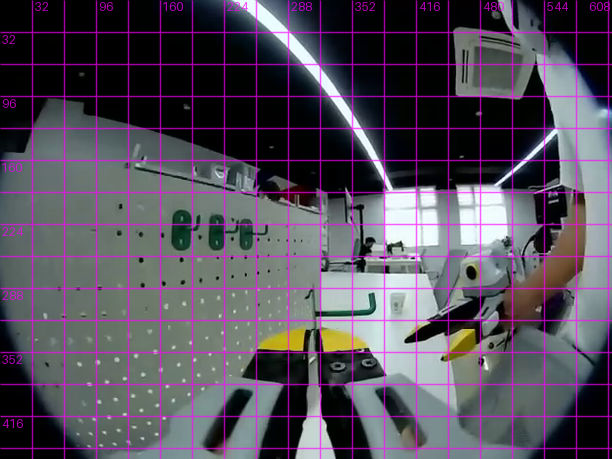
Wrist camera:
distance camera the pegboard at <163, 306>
Approx. 0.17m.
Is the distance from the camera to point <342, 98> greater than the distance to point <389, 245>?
No.
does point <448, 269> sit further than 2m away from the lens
No.
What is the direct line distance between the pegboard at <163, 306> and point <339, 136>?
Approx. 3.48m.
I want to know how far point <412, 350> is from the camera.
Approx. 0.44m.
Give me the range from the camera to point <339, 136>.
Approx. 3.11m.
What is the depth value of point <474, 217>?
Approx. 4.41m.
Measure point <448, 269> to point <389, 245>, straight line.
Approx. 3.13m.
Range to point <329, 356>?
Approx. 0.07m.
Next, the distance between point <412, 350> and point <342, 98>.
Approx. 2.33m.
